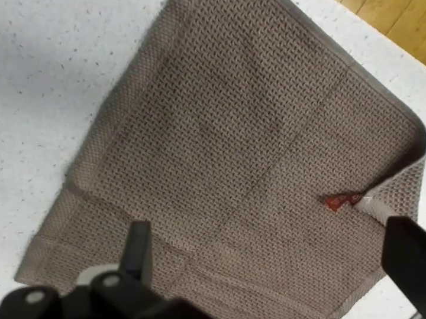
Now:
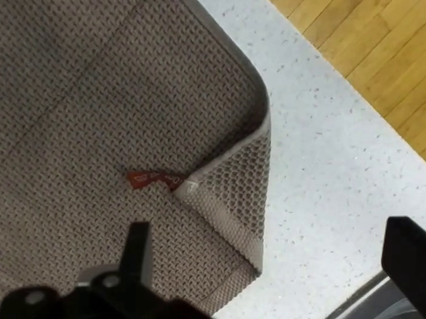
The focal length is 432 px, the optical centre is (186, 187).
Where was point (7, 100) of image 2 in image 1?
[243, 167]
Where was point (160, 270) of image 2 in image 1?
[341, 258]
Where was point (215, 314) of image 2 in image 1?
[377, 280]
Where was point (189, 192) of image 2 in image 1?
[366, 204]
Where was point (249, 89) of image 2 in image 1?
[410, 127]
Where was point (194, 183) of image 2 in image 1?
[370, 197]
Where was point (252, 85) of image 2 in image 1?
[413, 125]
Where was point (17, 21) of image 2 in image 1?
[251, 116]
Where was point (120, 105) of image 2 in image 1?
[318, 155]
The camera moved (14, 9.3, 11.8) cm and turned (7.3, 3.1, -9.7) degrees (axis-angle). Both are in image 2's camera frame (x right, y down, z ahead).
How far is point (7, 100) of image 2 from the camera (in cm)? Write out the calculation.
Match in image 1: (243, 167)
Lens distortion: small
Corrected for the turn = (243, 167) rotated by (-7.3, -3.1, 9.7) degrees = (217, 230)
Shift in x = 217 − 7 = 210 px
Pixels from centre = 217 − 186 = 31 px
Depth = (focal length × move right − pixels from centre × move ahead) / shift = (432 × 14 − 31 × 11.8) / 210 = (6048 − 365.8) / 210 = 5682.2 / 210 = 27.1 cm
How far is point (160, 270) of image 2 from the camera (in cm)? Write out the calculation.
Match in image 1: (341, 258)
Lens distortion: small
Corrected for the turn = (341, 258) rotated by (-7.3, -3.1, 9.7) degrees = (301, 338)
Shift in x = 301 − 160 = 141 px
Pixels from centre = 301 − 186 = 115 px
Depth = (focal length × move right − pixels from centre × move ahead) / shift = (432 × 14 − 115 × 11.8) / 141 = (6048 − 1357) / 141 = 4691 / 141 = 33.3 cm
